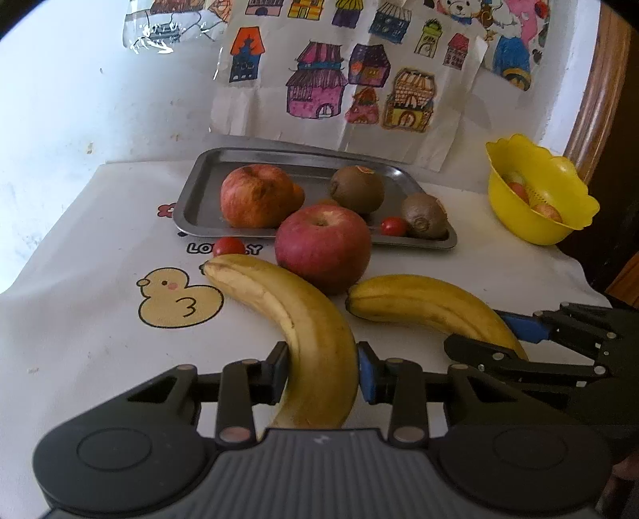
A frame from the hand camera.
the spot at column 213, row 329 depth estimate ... 0.184m
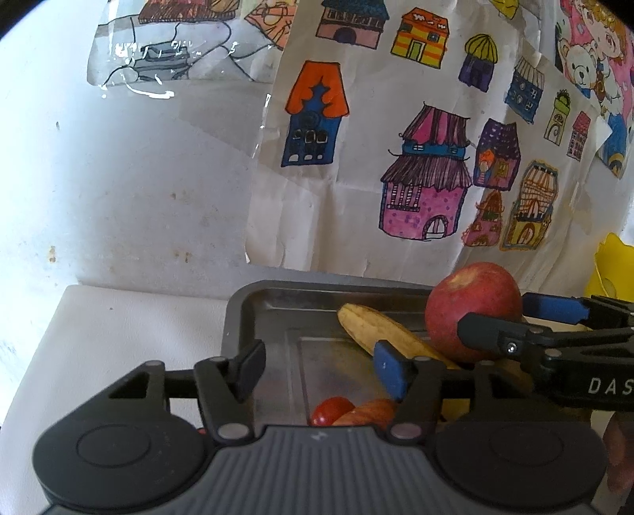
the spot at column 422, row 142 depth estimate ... 0.200m
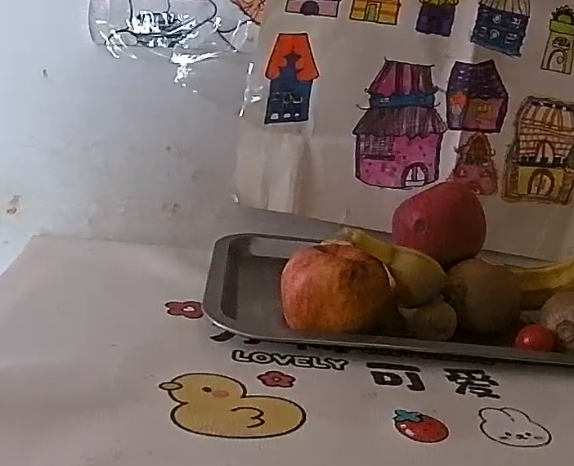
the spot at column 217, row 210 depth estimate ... 0.533m
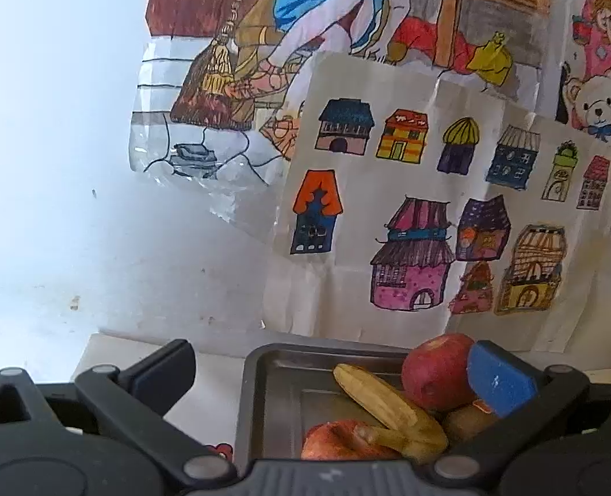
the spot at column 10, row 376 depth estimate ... 0.080m
